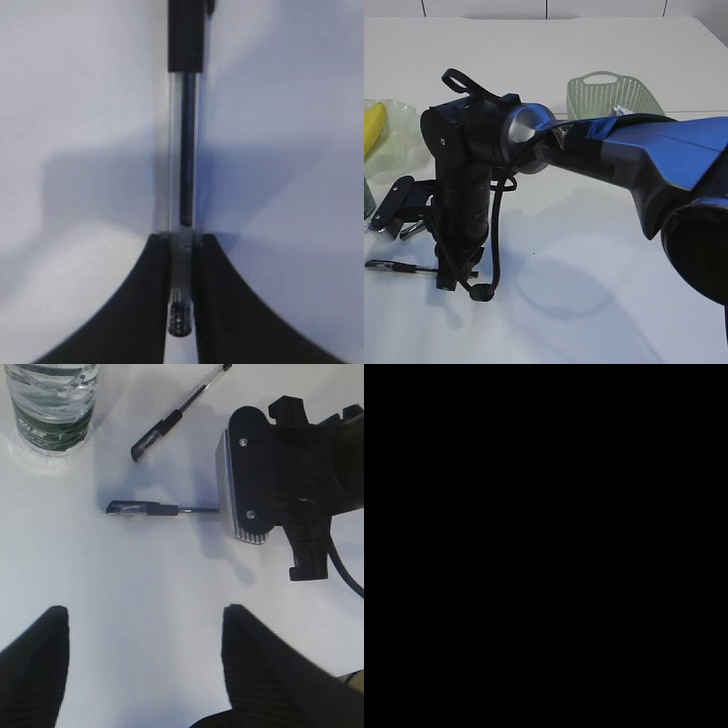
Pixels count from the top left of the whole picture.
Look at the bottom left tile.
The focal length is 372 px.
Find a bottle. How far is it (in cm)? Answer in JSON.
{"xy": [52, 406], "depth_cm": 24.2}
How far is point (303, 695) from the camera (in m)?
0.071
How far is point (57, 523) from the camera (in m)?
0.329
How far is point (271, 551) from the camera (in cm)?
37.7
